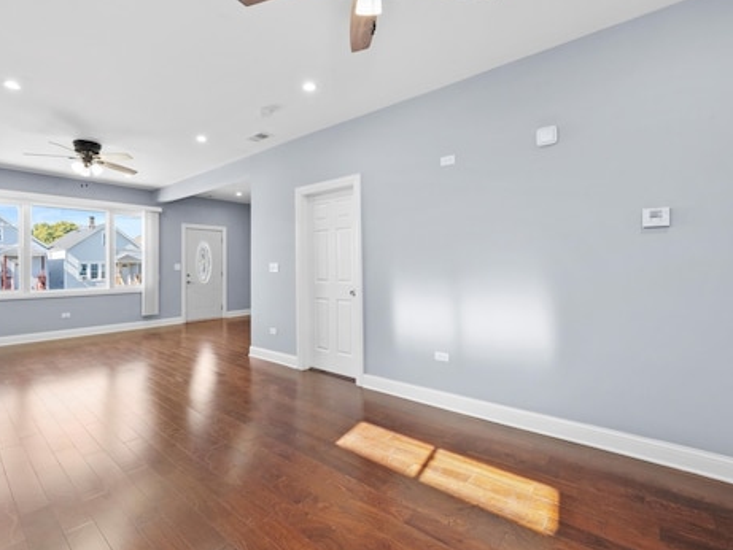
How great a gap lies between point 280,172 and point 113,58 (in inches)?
92.0

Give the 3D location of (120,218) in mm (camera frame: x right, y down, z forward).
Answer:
(-4992, -1141, 6794)

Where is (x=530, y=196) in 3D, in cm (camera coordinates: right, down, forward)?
(121, -61, 306)

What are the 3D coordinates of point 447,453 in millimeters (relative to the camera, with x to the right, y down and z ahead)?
(510, 1201, 2637)

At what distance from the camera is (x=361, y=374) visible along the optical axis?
13.0 feet

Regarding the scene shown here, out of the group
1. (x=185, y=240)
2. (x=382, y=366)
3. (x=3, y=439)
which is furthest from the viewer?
(x=185, y=240)

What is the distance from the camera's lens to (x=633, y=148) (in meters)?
2.71

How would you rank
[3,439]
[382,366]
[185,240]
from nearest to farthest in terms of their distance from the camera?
[3,439]
[382,366]
[185,240]

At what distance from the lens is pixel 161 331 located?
22.3ft

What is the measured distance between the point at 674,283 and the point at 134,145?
5.56 m

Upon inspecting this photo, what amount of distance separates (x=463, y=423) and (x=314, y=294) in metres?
2.20

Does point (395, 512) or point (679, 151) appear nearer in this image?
point (395, 512)

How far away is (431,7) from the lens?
2378mm

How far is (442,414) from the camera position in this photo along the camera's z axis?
11.0 feet

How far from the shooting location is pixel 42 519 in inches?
64.9

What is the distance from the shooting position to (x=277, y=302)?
189 inches

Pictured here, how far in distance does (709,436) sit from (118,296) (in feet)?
26.5

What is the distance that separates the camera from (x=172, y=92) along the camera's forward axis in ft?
10.4

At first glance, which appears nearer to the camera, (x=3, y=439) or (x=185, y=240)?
(x=3, y=439)

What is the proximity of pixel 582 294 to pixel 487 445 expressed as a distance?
1260 millimetres

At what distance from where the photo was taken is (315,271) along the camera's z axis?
454 cm

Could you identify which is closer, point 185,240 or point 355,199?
point 355,199

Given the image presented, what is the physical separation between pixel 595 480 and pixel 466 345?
3.99 ft
